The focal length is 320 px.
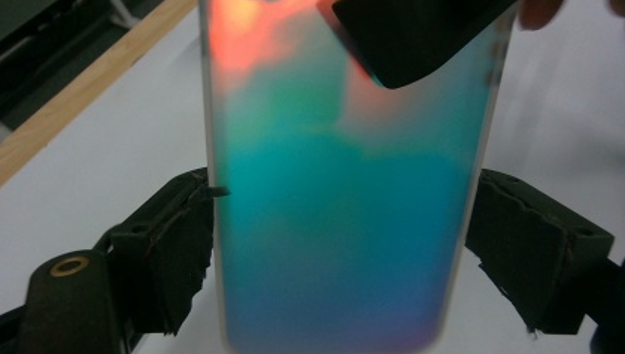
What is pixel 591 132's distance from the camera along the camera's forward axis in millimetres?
246

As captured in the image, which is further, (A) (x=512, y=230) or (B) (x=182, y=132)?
(B) (x=182, y=132)

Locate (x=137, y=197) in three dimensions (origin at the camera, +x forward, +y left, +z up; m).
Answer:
(0.278, 0.151, -0.018)

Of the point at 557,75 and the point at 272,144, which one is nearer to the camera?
the point at 272,144

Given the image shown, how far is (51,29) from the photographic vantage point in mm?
1703

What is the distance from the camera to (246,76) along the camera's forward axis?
0.222ft

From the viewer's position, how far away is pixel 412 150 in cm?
7.4

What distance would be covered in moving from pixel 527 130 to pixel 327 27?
0.839 feet

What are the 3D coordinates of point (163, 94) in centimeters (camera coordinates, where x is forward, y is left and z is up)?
(34.1, 15.8, 8.7)

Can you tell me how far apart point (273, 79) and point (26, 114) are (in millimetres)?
1814

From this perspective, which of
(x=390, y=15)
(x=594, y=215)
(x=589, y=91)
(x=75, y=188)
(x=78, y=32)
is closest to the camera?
(x=390, y=15)

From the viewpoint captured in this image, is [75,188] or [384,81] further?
[75,188]

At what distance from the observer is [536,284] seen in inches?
2.79

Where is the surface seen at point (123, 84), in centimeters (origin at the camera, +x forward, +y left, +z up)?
(36.0, 21.4, 10.4)

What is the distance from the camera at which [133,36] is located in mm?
446

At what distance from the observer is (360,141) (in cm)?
7.3

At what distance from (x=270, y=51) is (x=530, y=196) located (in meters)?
0.069

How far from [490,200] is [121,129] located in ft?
1.128

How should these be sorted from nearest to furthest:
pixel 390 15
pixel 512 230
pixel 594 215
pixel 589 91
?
pixel 390 15 < pixel 512 230 < pixel 594 215 < pixel 589 91

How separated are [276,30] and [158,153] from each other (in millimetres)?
274

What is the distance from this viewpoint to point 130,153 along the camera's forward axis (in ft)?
1.003

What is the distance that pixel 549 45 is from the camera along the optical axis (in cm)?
29.7

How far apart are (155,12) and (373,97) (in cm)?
51.9
